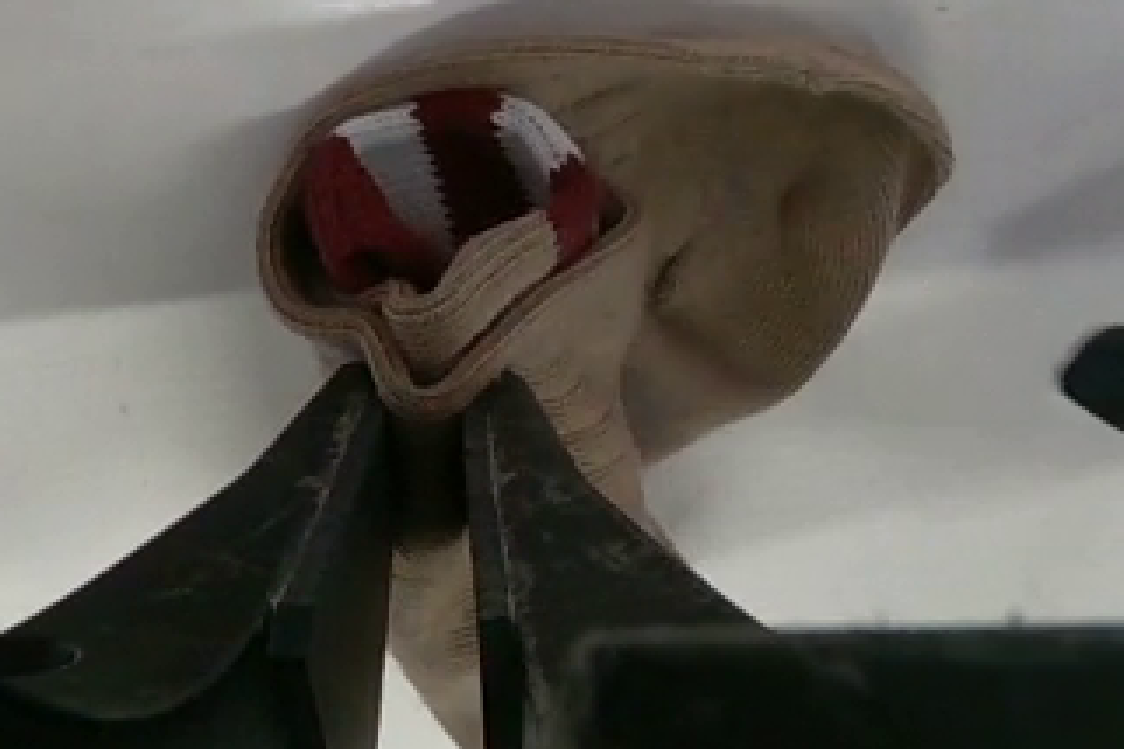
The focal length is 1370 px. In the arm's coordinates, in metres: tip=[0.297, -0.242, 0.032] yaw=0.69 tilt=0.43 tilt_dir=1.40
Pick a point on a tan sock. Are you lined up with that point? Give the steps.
Tan sock: pixel (772, 162)
Spot straight below the gripper: (428, 392)
Gap right in the picture ≈ 0.049 m
Gap up in the picture ≈ 0.012 m
Picture right, in the arm's axes = (cos(yaw), sin(yaw)) = (cos(0.69), sin(0.69)) = (0.771, 0.637)
Picture up, in the arm's axes = (-sin(yaw), cos(yaw)) = (-0.637, 0.771)
Move = gap right * picture right + gap up * picture up = 0.049 * (0.771, 0.637) + 0.012 * (-0.637, 0.771) = (0.030, 0.040) m
Target = tip + move = (0.297, -0.242) + (0.030, 0.040) = (0.327, -0.202) m
Length of the move = sqrt(0.030^2 + 0.040^2) = 0.050 m
Lined up (within 0.02 m)? 0.050 >= 0.02, so no
